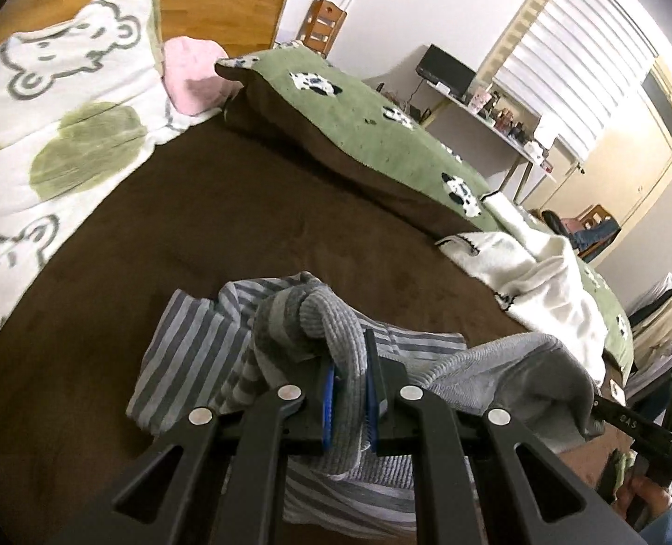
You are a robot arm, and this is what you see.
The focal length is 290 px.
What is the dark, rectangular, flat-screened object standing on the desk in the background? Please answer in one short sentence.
It appears to be a monitor.

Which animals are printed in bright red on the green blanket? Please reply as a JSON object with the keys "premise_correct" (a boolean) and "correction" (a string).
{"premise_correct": false, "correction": "The animal figures on the green blanket are black and white, not bright red."}

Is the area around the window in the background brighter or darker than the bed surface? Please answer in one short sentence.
The area around the window is considerably brighter than the bed surface.

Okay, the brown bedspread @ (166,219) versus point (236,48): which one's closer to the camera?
brown bedspread @ (166,219)

